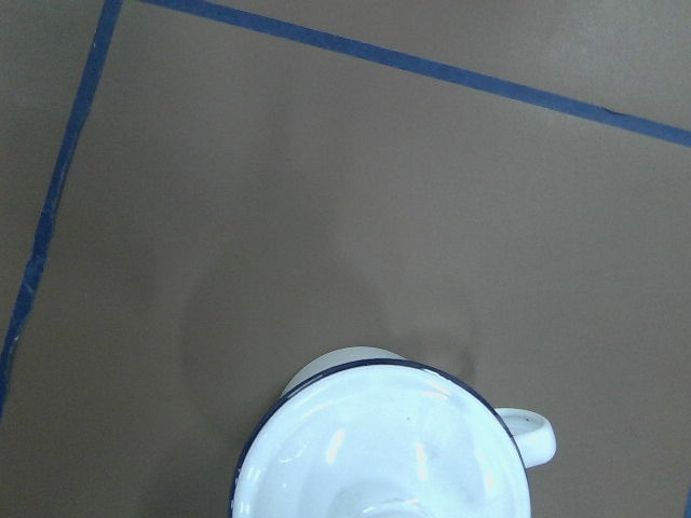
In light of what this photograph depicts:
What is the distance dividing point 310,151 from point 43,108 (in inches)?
5.84

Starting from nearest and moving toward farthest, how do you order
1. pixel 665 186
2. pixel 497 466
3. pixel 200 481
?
1. pixel 497 466
2. pixel 200 481
3. pixel 665 186

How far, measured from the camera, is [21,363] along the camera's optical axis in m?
0.268

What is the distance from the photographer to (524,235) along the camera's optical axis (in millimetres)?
288

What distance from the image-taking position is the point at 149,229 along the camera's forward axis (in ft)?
0.904

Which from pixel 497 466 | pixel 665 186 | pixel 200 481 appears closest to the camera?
pixel 497 466

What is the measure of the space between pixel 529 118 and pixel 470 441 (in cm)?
19.6

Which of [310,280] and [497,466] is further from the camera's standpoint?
[310,280]

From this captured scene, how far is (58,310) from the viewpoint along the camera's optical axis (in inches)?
10.66

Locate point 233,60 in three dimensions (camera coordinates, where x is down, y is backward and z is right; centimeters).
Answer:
(-11.3, -28.3, -6.3)

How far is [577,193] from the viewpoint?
0.956 ft

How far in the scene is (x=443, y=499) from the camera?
0.177m

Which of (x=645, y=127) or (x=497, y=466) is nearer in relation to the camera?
(x=497, y=466)

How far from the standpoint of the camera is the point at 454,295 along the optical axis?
0.931ft

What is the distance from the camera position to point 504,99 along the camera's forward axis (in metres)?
0.292

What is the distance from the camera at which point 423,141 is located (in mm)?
287

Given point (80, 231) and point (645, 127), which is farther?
point (645, 127)

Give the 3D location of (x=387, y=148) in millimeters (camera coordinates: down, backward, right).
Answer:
(-65, -286, 23)

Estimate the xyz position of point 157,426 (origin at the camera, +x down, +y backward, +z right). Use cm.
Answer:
(8.9, -27.1, -10.2)

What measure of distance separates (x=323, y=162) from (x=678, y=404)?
24.8cm

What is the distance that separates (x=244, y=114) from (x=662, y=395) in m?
0.288

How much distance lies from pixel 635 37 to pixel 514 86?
8.2 centimetres

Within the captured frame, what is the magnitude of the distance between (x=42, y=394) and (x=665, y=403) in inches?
13.70
